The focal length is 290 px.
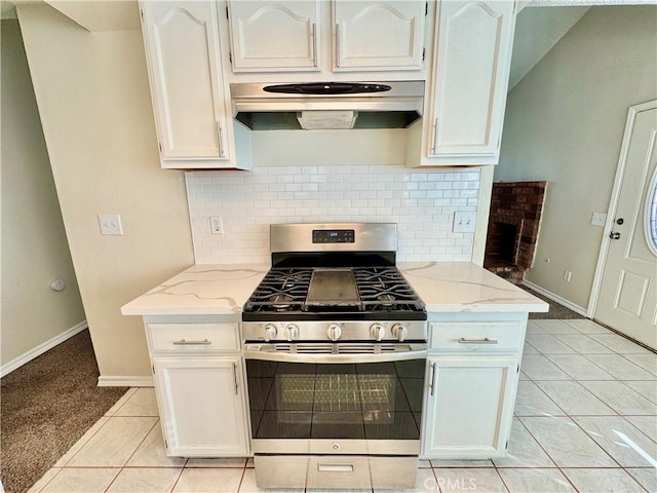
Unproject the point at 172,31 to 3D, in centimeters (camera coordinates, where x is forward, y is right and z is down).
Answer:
(130, -71, -98)

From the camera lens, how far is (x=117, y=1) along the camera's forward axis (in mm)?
1339

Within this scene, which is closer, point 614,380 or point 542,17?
point 614,380

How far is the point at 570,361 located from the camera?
2.36m

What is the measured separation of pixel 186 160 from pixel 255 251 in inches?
25.9

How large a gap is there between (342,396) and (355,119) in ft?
4.53

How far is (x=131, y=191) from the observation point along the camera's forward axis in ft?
5.85

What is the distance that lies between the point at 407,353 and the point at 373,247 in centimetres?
70

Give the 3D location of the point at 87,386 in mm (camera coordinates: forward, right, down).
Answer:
(2105, -1770, 1030)

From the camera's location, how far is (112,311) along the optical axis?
198cm

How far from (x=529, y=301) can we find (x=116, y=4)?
2328mm

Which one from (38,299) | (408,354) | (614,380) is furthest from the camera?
(38,299)

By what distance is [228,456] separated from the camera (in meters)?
1.47

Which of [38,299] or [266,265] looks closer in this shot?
[266,265]

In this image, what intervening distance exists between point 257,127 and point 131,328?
1.63 metres

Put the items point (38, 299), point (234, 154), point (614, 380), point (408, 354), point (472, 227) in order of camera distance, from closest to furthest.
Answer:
point (408, 354) → point (234, 154) → point (472, 227) → point (614, 380) → point (38, 299)

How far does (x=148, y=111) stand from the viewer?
1.66 m

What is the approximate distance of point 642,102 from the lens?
2.55 meters

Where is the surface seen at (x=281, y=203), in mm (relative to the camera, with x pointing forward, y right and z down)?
(1781, -291, -265)

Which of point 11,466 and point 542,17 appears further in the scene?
point 542,17

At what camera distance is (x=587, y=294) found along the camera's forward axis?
310 cm

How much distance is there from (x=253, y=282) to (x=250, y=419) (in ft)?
2.07

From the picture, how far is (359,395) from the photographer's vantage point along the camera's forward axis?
124 cm
